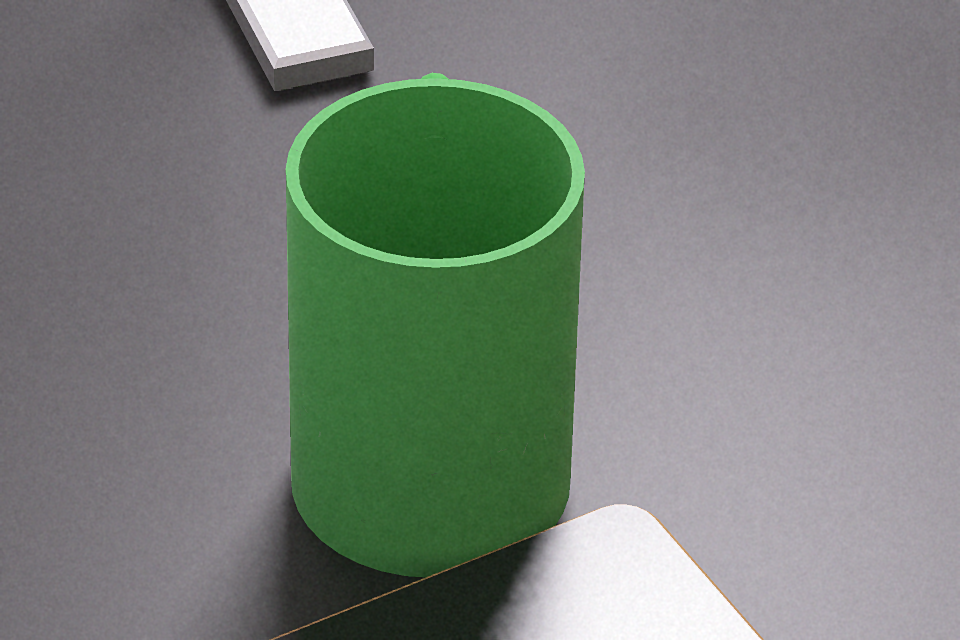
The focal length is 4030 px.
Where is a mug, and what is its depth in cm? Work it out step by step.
Pixel: (432, 345)
Endpoints: (435, 73), (435, 573)
Size in pixels = 573 - 73 = 500 px
Physical size ≈ 12.4 cm
Depth = focal length · physical size / size in pixels = 4030 · 12.4 / 500 = 99.9 cm
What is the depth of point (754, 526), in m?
1.021
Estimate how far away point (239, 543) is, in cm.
101.3
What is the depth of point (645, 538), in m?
1.006
